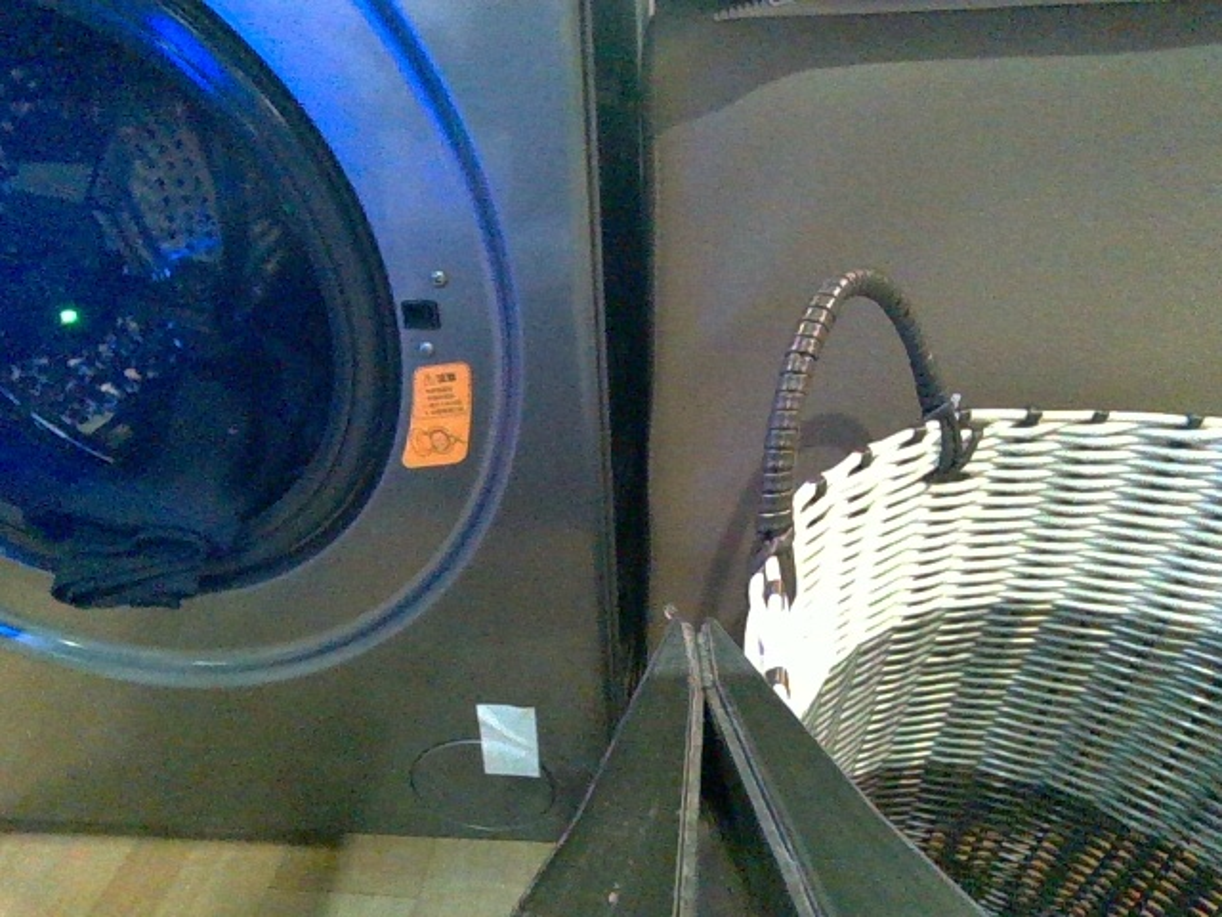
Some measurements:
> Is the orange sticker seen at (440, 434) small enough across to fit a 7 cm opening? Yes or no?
yes
